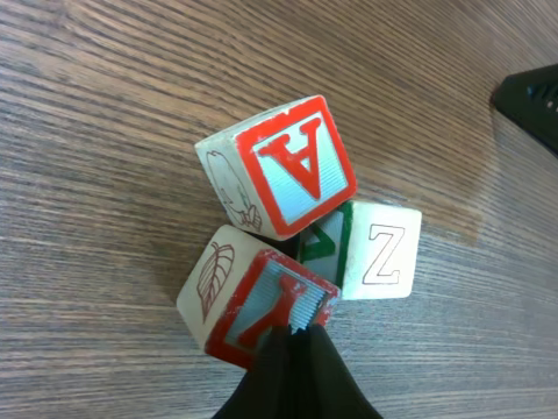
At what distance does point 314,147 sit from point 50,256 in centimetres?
7.3

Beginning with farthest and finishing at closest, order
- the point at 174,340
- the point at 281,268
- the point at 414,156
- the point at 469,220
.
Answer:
the point at 469,220 → the point at 414,156 → the point at 174,340 → the point at 281,268

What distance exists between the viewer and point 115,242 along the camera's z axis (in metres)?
0.106

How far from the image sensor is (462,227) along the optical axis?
0.595 ft

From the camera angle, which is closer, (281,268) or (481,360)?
(281,268)

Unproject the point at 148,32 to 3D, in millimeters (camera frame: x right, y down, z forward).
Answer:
(-36, -49, 106)

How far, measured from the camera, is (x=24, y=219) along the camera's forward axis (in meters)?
0.096

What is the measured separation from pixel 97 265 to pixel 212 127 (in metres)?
0.051

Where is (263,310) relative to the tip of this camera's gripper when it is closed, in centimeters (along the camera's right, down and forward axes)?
(-0.8, -0.9, -0.2)

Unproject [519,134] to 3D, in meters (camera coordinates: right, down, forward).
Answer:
(0.133, -0.042, 0.200)

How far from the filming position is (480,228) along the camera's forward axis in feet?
0.621

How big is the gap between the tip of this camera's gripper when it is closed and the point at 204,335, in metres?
0.023

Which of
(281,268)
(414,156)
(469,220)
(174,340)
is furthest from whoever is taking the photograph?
(469,220)

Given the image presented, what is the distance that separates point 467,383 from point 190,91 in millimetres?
198

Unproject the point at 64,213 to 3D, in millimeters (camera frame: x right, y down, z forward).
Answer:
(-55, 1, 100)

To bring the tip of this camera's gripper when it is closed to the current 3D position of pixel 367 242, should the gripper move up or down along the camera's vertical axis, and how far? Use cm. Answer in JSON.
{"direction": "up", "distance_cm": 2.4}

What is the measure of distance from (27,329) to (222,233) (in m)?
0.054

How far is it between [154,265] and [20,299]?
0.032m

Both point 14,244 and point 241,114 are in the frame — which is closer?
point 14,244

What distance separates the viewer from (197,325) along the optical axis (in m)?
0.097

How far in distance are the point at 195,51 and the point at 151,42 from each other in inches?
0.49

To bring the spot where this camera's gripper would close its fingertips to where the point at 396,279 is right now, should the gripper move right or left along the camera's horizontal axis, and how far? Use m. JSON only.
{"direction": "right", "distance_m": 0.033}

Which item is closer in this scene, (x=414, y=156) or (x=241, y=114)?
(x=241, y=114)

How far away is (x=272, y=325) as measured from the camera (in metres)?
0.094

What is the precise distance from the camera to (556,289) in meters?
0.236

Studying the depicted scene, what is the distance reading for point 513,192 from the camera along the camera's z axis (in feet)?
0.661

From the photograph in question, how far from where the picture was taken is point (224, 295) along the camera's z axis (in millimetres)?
94
